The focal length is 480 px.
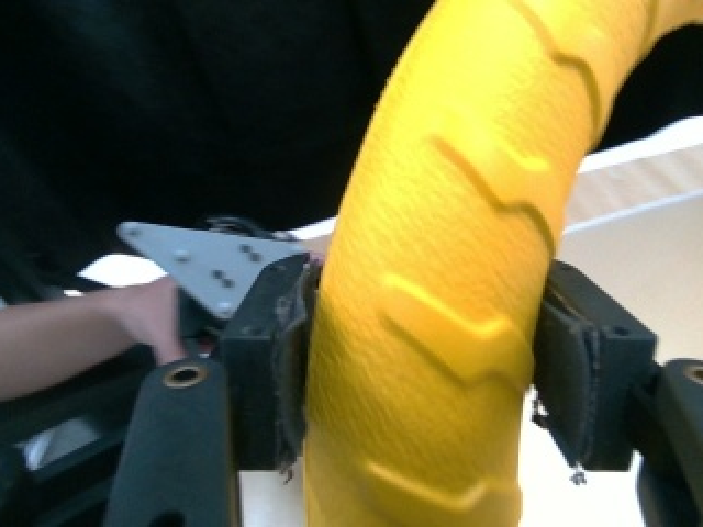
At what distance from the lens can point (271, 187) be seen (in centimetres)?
130.7

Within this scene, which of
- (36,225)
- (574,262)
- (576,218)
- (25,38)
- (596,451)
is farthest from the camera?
(36,225)

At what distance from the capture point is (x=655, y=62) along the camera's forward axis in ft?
3.838

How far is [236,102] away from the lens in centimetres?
115.1

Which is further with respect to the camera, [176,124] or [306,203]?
[306,203]

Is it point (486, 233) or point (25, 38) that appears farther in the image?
point (25, 38)

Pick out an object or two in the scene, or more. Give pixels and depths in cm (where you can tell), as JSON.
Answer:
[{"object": "yellow ring", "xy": [447, 220]}, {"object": "bin wall", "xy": [701, 253], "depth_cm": 21.8}]

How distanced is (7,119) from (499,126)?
4.877 feet

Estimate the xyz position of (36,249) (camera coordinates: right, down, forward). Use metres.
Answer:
(-0.899, -0.041, 1.402)

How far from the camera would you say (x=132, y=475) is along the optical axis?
5.5 centimetres

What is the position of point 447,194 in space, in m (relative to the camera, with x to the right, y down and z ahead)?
(0.015, -0.011, 0.074)

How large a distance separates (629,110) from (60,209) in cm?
160.2

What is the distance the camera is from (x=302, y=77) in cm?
113.2

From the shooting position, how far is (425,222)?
7.4cm

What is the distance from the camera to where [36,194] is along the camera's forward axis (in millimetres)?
1354

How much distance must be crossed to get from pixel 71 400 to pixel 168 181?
3.048ft

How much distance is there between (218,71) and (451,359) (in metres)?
1.170

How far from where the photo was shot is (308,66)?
1.118m
